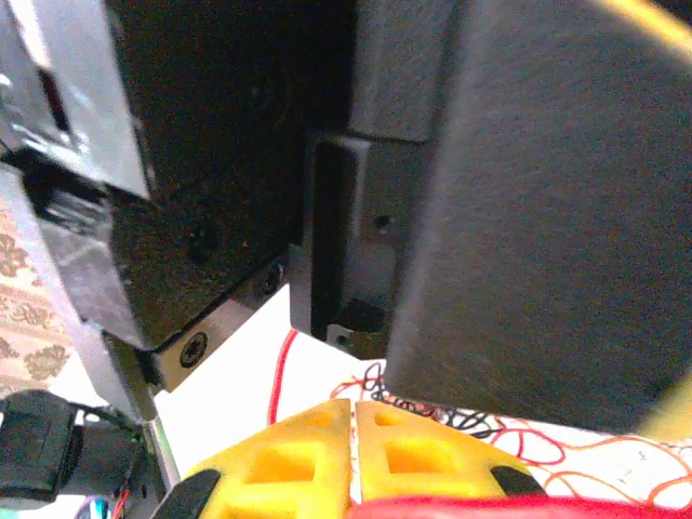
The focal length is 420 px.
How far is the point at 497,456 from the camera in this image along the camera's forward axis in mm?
66

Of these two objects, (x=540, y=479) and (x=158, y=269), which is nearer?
(x=158, y=269)

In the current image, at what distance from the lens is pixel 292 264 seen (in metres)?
0.071

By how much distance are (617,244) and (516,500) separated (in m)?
0.036

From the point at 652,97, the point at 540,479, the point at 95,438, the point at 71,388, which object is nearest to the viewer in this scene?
the point at 652,97

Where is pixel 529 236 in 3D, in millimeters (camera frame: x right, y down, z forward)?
(19, -2, 44)

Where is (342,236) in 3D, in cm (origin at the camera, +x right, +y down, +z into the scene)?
(-0.1, -0.4, 6.6)

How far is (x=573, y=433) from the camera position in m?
0.209

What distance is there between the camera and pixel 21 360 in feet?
2.102

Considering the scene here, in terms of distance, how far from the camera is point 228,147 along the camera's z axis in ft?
0.137

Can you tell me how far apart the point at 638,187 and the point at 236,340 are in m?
0.409

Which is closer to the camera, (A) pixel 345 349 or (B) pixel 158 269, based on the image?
(B) pixel 158 269

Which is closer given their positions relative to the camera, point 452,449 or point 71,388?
point 452,449

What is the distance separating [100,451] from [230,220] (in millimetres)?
460

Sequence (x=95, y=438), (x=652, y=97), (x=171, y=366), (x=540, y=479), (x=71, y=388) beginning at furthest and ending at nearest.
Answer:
(x=71, y=388), (x=95, y=438), (x=540, y=479), (x=171, y=366), (x=652, y=97)

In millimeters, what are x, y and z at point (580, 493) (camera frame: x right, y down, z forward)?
(109, 111, 197)

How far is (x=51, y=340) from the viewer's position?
65.3cm

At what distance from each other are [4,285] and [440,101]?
73.4 centimetres

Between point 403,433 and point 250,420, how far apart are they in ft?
1.039

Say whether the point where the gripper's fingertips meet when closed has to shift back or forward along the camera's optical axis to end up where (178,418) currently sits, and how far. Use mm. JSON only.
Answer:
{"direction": "forward", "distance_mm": 329}

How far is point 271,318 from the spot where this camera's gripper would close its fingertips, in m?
0.310

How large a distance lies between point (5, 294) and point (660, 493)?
74.6 cm

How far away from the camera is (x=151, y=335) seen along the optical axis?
0.046 m

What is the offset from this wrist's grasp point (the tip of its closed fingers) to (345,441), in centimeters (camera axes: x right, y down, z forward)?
(-0.2, -0.5, -2.2)

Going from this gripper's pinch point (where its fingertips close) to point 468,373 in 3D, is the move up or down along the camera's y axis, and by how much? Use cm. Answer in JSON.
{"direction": "up", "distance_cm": 2.0}

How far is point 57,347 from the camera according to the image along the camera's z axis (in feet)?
2.176

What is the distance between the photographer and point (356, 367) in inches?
12.18
